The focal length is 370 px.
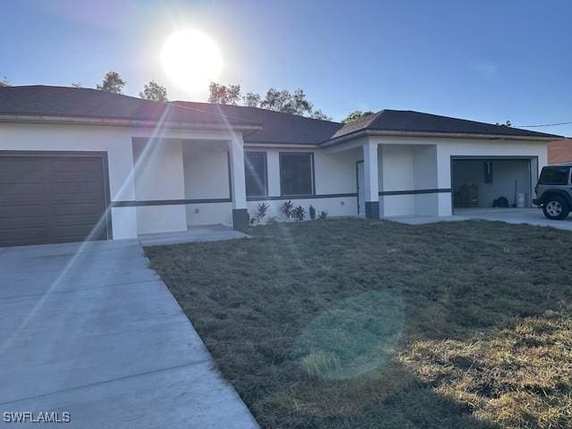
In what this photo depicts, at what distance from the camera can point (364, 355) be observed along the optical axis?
11.2 feet

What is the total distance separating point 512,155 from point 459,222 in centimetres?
599

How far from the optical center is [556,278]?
564 centimetres

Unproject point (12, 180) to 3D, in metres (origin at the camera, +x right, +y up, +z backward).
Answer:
(-6.93, 0.87, -9.45)

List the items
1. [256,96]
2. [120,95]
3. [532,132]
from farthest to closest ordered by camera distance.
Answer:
[256,96], [532,132], [120,95]

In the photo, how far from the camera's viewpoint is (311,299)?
4949 millimetres

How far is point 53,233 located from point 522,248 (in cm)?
1125

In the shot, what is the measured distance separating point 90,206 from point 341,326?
338 inches

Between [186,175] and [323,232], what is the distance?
5.98 m

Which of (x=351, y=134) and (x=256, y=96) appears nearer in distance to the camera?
(x=351, y=134)

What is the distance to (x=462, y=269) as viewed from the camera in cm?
633

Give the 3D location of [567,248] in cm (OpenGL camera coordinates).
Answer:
(572, -68, -760)

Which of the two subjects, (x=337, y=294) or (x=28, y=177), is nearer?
(x=337, y=294)

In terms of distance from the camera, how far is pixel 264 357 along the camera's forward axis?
3379 mm

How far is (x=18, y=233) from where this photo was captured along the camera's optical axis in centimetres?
959

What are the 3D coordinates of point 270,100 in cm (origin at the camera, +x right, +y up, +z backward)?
(-161, 1173, -3847)

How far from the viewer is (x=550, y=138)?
625 inches

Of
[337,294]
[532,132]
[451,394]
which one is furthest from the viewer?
[532,132]

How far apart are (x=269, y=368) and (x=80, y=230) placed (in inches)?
348

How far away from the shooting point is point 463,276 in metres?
5.87

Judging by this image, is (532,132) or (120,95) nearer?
(120,95)

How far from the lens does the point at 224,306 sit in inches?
190

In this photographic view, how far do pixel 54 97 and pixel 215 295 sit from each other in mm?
9449
